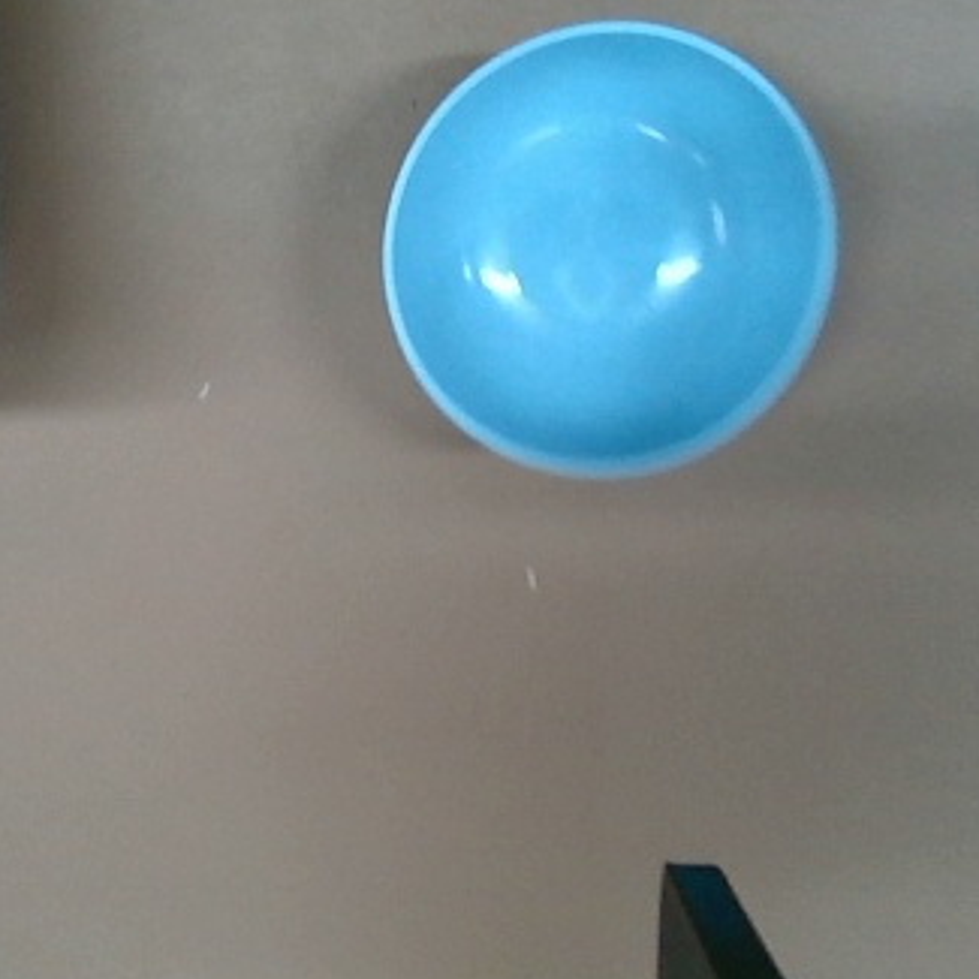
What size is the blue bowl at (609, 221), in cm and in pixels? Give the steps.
True size ≈ 13.6 cm
Edge pixels: (609, 22), (609, 474)
Size in pixels = 474 − 22 = 452 px
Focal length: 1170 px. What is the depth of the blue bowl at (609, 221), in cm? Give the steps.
Distance = focal length × true size / size in pixels = 1170 × 13.6 / 452 = 35.2 cm
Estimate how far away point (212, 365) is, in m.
0.423
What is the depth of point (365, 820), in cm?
47.5
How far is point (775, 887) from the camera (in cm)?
47.7
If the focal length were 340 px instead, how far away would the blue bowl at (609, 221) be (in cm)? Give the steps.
Distance = focal length × true size / size in pixels = 340 × 13.6 / 452 = 10.2 cm
